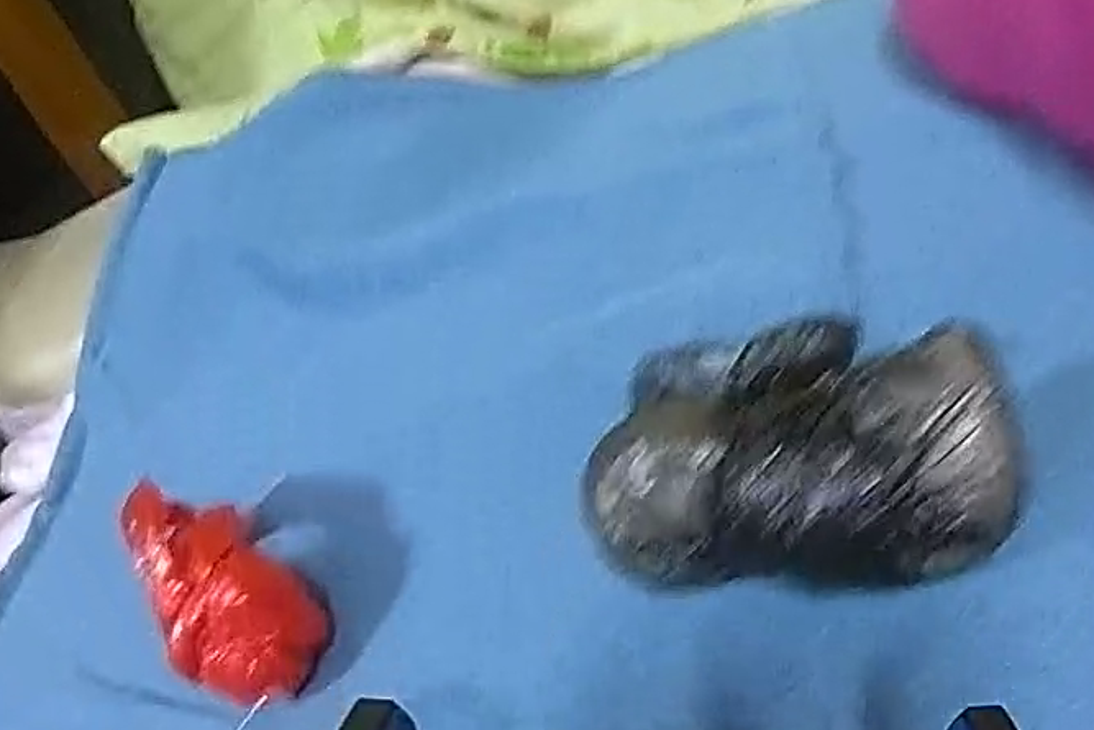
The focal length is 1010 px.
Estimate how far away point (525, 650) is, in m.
0.302
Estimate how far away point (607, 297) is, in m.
0.417
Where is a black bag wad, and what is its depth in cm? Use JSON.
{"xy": [811, 458], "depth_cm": 23.4}
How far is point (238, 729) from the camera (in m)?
0.337
